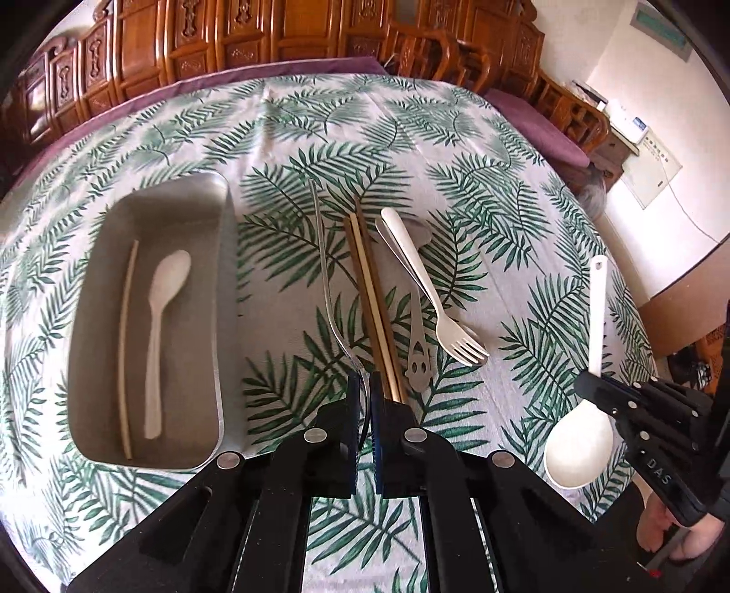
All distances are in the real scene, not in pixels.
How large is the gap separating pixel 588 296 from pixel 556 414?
0.165 m

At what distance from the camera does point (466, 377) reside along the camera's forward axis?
0.197 metres

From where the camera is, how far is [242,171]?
25.7cm

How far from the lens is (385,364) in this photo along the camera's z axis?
0.189m

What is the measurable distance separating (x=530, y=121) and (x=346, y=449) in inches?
46.24

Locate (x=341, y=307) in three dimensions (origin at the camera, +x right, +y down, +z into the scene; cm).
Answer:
(-1.7, -0.2, 20.7)

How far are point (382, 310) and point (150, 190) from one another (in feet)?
0.723

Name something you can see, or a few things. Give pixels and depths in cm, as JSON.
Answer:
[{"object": "grey rectangular metal tray", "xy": [219, 319], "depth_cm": 13.7}, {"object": "white plastic spoon", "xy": [581, 439], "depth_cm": 13.6}, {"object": "cut-out handle", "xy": [417, 365], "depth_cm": 19.4}, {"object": "leaf-print tabletop", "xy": [456, 136], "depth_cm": 35.8}, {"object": "white plastic fork", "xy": [438, 302], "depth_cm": 20.9}]

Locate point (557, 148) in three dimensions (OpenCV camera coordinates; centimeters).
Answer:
(70.0, -59.0, 70.9)

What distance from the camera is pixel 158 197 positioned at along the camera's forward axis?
0.579 ft

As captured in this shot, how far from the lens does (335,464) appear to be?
0.073 meters

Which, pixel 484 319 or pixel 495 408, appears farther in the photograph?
pixel 484 319

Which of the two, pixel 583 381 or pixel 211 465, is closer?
pixel 211 465

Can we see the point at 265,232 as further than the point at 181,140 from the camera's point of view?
No

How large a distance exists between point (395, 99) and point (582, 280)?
0.416 meters

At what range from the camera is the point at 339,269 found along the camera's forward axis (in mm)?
220

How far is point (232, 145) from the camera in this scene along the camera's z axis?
276mm

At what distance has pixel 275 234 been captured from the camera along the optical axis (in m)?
0.226
